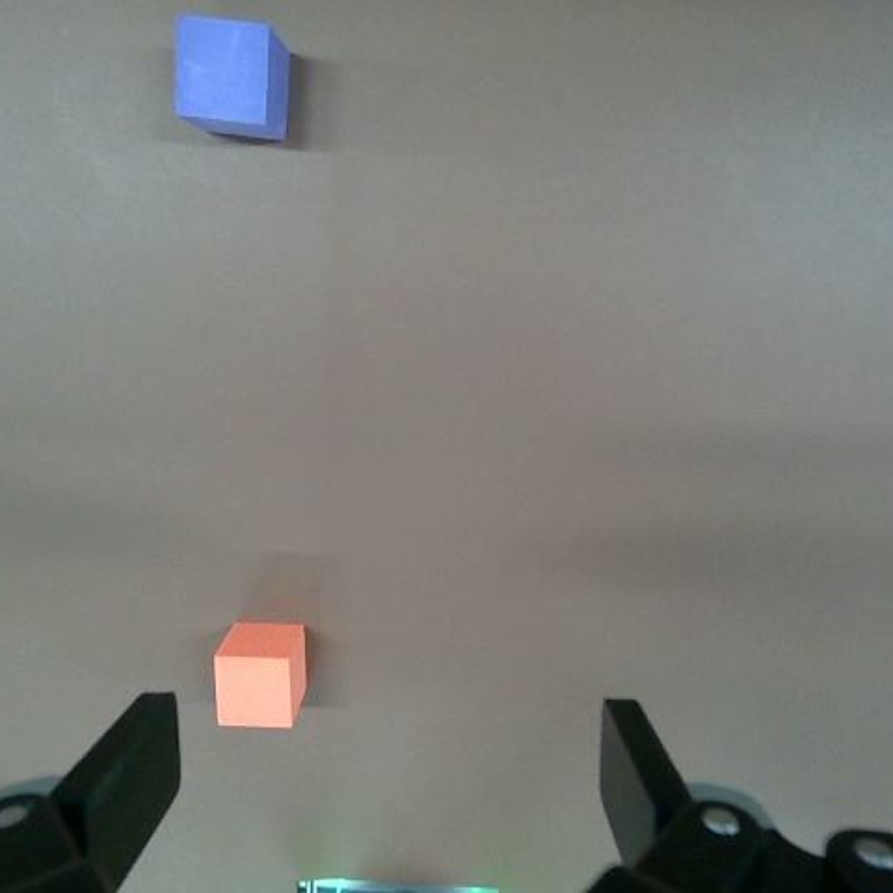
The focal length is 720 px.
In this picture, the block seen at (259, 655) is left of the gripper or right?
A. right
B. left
B. left
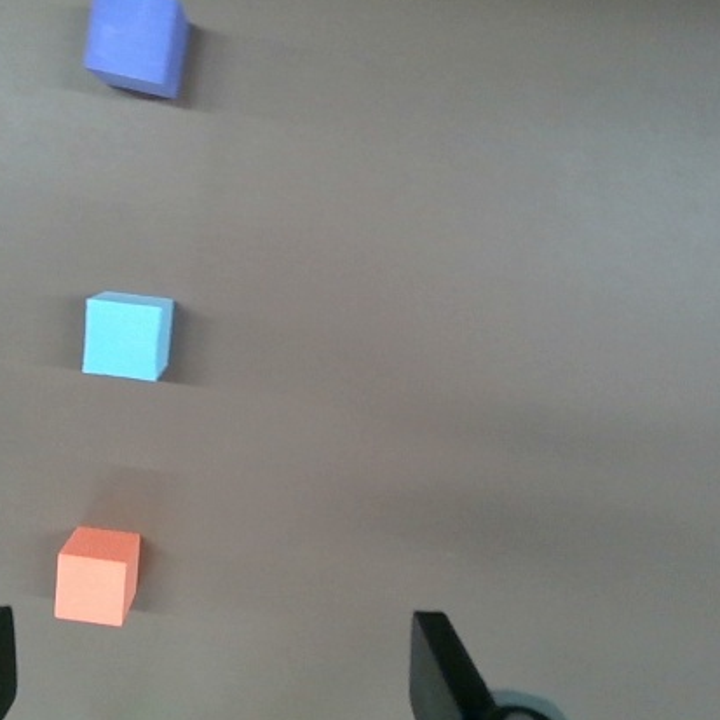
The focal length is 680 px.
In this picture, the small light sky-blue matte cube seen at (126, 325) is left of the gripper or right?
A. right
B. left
B. left
